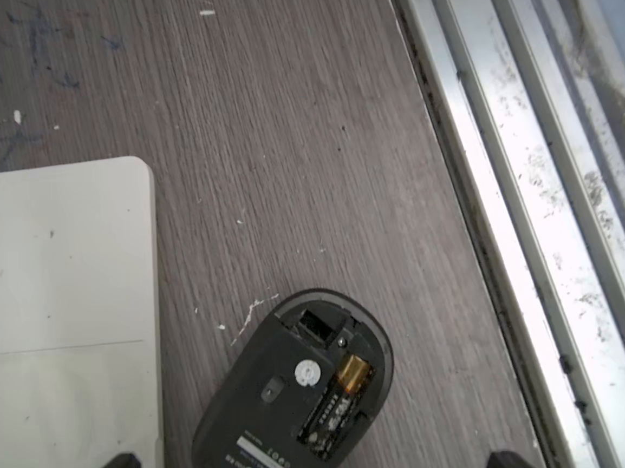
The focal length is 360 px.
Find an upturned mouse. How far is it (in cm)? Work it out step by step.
Pixel: (288, 406)
Edge pixels: (233, 365), (354, 448)
Size in the image = √((354 − 233)² + (448 − 365)²) = 147 px
Physical size ≈ 5.9 cm
Distance = focal length × physical size / size in the image = 360 × 5.9 / 147 = 14.4 cm
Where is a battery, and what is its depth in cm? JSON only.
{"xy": [342, 397], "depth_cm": 14.7}
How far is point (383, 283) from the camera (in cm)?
17.7
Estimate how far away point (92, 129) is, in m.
0.193
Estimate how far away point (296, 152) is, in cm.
18.6
